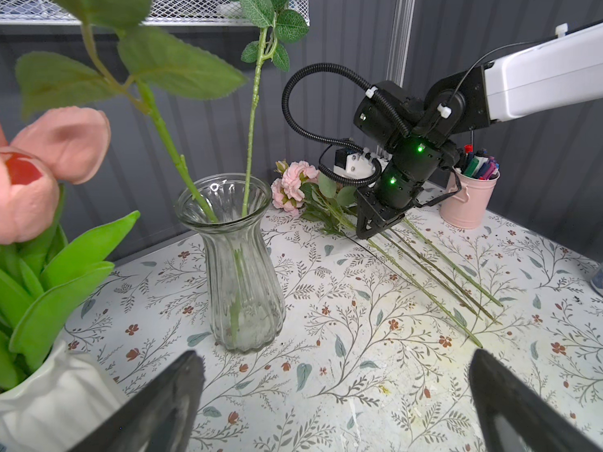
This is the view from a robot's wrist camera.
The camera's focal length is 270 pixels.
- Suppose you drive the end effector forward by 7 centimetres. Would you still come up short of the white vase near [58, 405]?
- No.
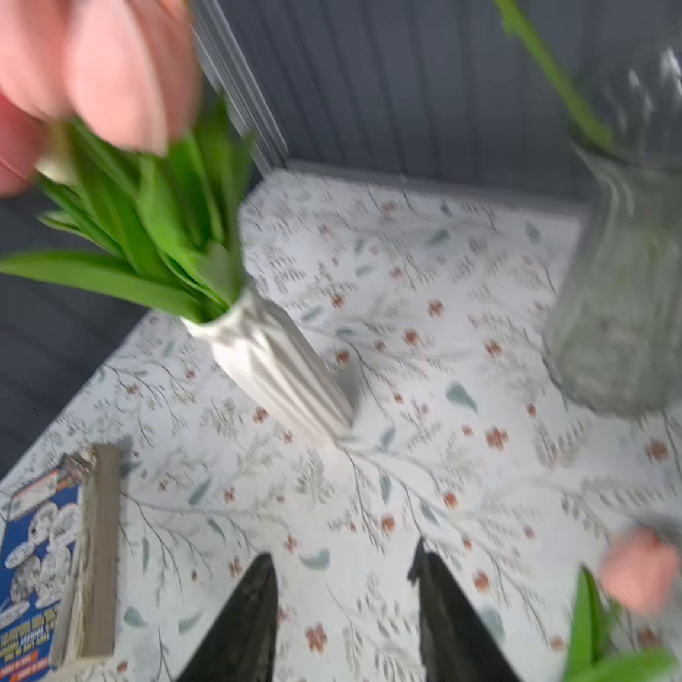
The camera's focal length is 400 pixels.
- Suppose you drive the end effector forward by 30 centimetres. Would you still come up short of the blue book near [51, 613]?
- No.
